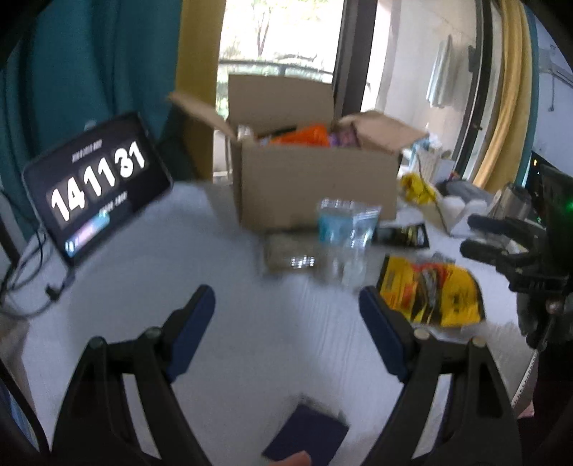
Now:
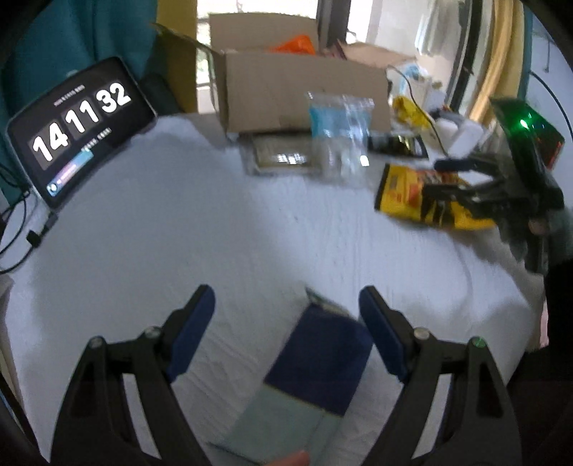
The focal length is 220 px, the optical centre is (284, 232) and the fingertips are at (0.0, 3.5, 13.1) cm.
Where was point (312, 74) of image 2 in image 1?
[325, 170]
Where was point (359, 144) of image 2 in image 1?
[361, 253]
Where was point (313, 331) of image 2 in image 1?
[302, 424]
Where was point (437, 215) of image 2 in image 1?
[426, 316]
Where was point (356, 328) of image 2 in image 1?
[335, 424]
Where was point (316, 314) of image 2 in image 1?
[304, 412]
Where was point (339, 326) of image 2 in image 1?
[323, 423]
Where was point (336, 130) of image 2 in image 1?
[342, 239]
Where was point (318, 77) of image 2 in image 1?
[330, 172]
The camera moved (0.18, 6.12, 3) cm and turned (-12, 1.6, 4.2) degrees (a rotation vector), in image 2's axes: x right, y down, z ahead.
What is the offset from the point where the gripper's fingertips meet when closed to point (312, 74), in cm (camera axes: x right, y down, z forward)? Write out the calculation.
Same point in image 1: (325, 170)
Lens distortion: too large to triangulate
Depth: about 23.3 cm
Right of the camera: about 3.7 cm
Down from the camera: about -20.7 cm
From the fingertips = (right, down, depth) - fingertips = (3.7, -20.7, 23.3) - (0.0, 3.5, 13.1) = (3.7, -24.2, 10.2) cm
Between the fingers? no
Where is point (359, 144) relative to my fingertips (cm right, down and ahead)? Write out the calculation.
Same point in image 1: (361, 253)
Lens distortion: too large to triangulate
Depth: about 21.5 cm
Right of the camera: about 8.0 cm
Down from the camera: about -9.4 cm
From the fingertips = (right, down, depth) - fingertips = (8.0, -9.4, 21.5) - (0.0, 3.5, 13.1) = (8.0, -12.9, 8.4) cm
Between the fingers? no
